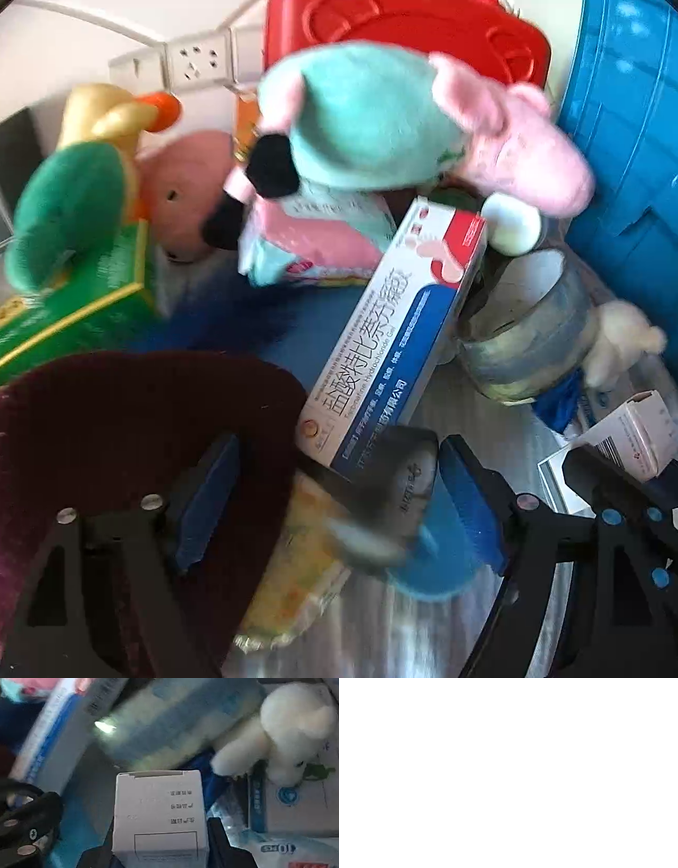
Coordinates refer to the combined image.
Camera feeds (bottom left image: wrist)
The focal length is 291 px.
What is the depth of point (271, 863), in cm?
11.7
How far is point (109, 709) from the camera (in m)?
0.17
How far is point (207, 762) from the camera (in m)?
0.14
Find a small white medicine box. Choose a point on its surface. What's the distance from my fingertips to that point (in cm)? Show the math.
Where the fingertips would meet: at (169, 828), depth ≈ 12.9 cm
Small white medicine box: at (159, 819), depth ≈ 8.7 cm
Ahead = object depth − fingertip depth = 8.7 − 12.9 = -4.2 cm
Right of the fingertips ≈ -0.3 cm
Down from the fingertips ≈ -1.5 cm
Total distance = √(ahead² + right² + down²) = √((-4.2)² + (-0.3)² + (-1.5)²) = 4.5 cm
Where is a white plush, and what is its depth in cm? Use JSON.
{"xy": [291, 730], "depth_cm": 12.3}
